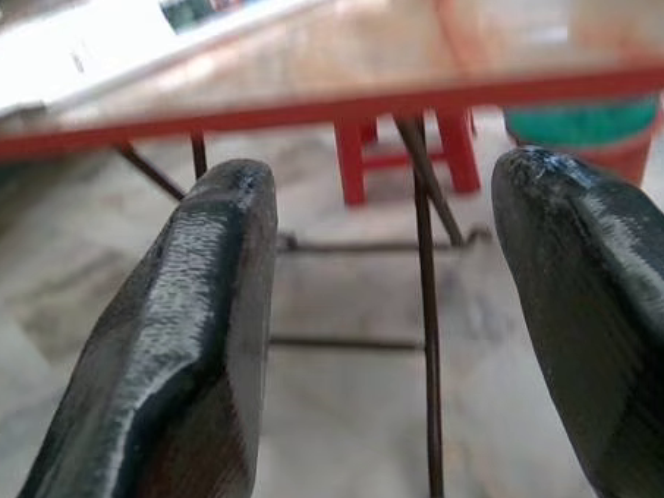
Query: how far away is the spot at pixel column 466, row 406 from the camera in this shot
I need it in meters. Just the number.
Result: 0.978
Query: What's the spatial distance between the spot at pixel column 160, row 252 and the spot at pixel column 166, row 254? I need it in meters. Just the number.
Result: 0.001
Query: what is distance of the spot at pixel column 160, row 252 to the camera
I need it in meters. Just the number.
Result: 0.065
